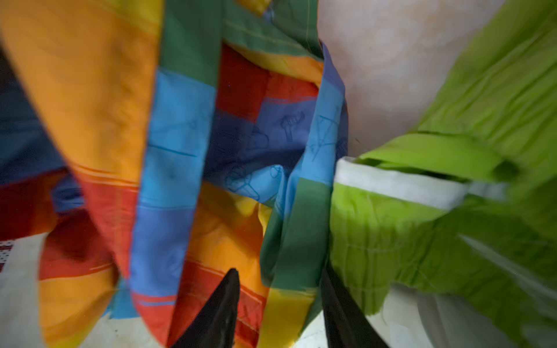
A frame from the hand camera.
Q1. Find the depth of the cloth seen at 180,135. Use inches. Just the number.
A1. 3.4

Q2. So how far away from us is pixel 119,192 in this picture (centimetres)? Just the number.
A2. 8.4

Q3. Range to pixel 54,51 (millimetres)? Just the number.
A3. 65

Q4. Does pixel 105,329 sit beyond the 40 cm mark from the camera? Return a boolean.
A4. false

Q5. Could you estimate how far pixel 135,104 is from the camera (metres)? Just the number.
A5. 0.077

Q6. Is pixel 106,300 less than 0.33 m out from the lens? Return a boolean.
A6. true

